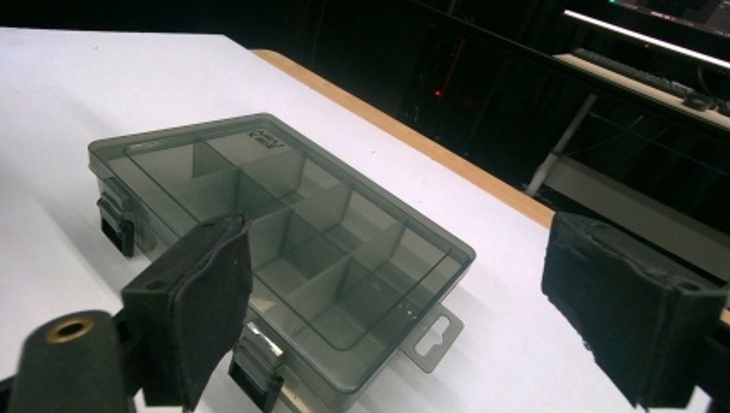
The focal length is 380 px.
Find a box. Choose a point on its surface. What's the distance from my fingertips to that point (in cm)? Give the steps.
Where the fingertips would meet: at (393, 228), depth ≈ 11.2 cm
Box: at (358, 264), depth ≈ 20.4 cm
Forward = object depth - fingertip depth = 20.4 - 11.2 = 9.2 cm
Right of the fingertips ≈ -1.2 cm
Down from the fingertips ≈ 2.5 cm
Distance = √(forward² + right² + down²) = √(9.2² + (-1.2)² + 2.5²) = 9.6 cm
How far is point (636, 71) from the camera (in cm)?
125.8
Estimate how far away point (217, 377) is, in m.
0.17
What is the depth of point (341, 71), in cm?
154.4
